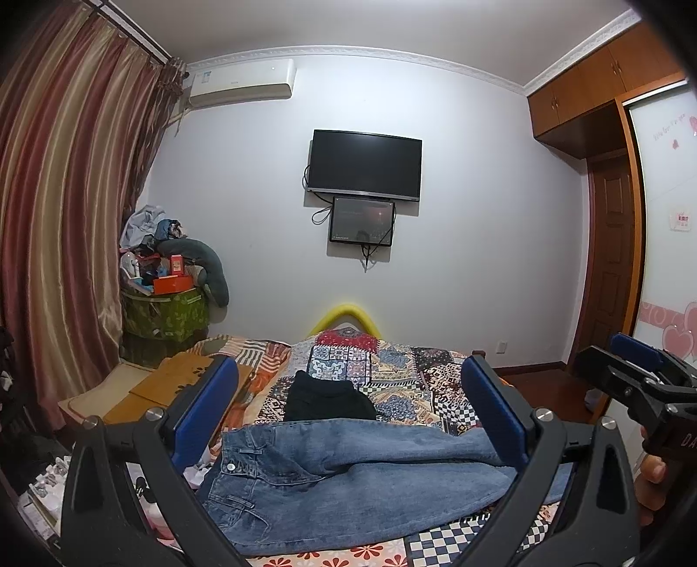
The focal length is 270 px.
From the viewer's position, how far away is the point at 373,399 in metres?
0.734

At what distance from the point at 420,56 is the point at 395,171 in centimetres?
111.1

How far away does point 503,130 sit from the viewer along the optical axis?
1.631 m

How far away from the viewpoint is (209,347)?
1.084 metres

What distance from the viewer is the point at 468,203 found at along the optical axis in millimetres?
1723

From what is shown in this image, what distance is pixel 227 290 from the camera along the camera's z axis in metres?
1.715

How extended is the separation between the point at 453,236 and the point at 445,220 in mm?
127

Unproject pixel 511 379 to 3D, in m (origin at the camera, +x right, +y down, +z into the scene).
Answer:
(1.328, 0.811, 1.794)

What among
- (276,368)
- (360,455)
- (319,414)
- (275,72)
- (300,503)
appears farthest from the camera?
(275,72)

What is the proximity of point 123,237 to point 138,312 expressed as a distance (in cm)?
56.3

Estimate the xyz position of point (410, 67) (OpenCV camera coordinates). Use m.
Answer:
(0.478, -1.661, 1.558)

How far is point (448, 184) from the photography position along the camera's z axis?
1.703 meters

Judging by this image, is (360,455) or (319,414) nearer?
(360,455)

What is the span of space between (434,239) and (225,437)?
167.2 centimetres

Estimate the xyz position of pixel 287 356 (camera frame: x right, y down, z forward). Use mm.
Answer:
(-272, 334, 1120)

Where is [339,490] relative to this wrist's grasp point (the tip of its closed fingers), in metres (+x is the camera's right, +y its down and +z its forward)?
(-0.016, 0.305, 0.205)

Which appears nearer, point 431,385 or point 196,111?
point 431,385

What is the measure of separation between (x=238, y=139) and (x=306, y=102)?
1.824ft

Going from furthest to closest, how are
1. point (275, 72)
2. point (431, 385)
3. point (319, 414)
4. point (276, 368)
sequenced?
point (275, 72) > point (276, 368) > point (431, 385) > point (319, 414)

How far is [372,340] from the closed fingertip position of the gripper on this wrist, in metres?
0.985

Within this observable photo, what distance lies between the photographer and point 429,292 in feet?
5.945

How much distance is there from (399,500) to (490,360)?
1.978 meters

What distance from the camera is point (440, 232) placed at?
175.2 cm

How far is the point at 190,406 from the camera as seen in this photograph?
75 mm

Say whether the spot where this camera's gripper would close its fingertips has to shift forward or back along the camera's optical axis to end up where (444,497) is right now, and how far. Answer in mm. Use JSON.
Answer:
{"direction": "forward", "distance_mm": 158}

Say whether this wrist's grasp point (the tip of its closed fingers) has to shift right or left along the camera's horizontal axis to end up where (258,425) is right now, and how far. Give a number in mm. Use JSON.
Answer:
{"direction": "left", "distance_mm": 219}

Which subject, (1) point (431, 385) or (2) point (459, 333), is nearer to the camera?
(1) point (431, 385)
